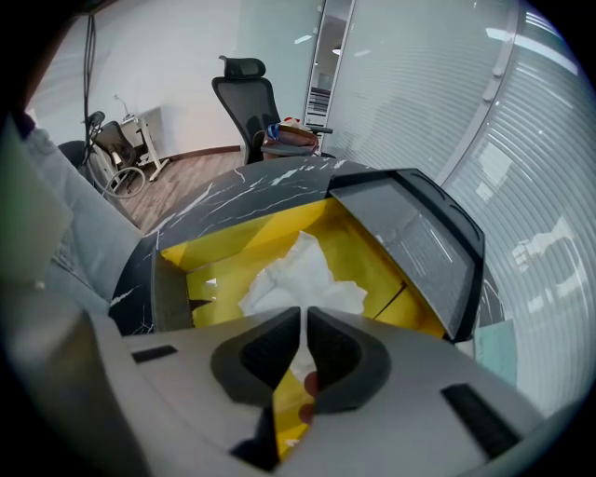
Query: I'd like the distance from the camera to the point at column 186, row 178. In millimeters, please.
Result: roughly 1240 mm
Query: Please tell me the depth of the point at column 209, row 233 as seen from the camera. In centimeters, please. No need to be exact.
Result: roughly 17 cm
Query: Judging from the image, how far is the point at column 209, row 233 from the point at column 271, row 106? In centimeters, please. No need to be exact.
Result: roughly 103 cm
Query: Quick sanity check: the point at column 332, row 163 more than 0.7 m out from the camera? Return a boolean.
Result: false
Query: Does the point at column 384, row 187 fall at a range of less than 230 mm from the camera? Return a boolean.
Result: true
